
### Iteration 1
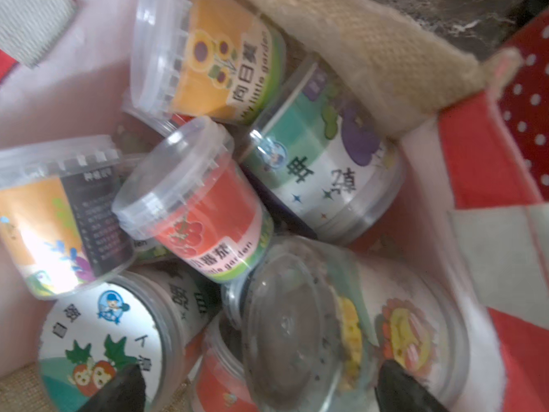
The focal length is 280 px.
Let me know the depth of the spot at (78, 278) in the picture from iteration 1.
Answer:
129 mm

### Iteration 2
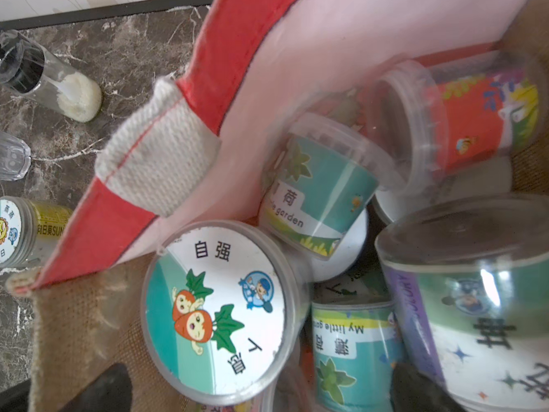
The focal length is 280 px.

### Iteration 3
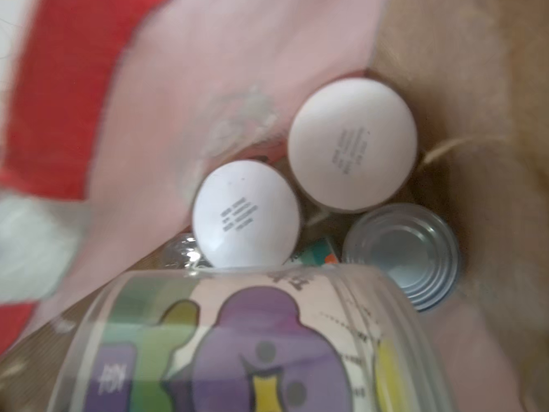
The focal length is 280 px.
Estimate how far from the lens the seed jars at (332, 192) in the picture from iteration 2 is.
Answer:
157 mm
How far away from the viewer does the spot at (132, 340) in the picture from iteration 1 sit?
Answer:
139 mm
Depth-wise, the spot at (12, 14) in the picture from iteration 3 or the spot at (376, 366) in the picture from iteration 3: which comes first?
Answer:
The spot at (376, 366) in the picture from iteration 3
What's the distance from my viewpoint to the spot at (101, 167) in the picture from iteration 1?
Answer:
131 mm
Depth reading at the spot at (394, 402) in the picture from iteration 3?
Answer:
42 mm
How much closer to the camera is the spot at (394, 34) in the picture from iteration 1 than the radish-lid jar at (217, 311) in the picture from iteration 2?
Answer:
35 mm
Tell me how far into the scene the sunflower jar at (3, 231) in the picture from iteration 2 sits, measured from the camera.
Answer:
320 mm
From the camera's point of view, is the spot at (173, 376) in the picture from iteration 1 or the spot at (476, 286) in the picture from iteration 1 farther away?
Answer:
The spot at (173, 376) in the picture from iteration 1
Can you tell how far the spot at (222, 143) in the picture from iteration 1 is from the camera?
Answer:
131 mm
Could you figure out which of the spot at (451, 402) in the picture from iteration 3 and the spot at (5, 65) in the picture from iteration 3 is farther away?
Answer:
The spot at (5, 65) in the picture from iteration 3
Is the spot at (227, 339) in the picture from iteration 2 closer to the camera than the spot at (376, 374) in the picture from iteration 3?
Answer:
No
